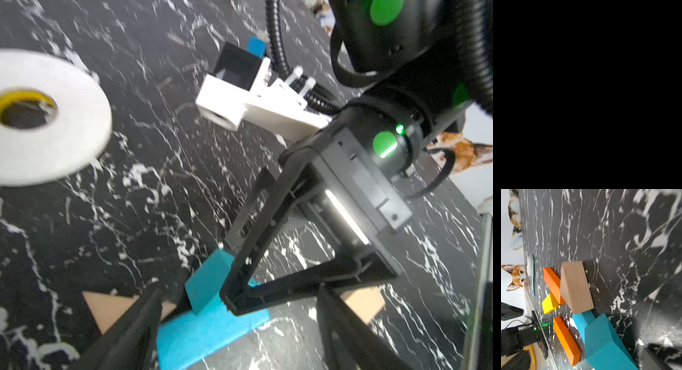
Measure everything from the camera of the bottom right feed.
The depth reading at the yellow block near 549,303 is 25 centimetres.
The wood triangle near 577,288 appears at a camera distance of 14 centimetres.
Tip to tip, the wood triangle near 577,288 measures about 6 centimetres.
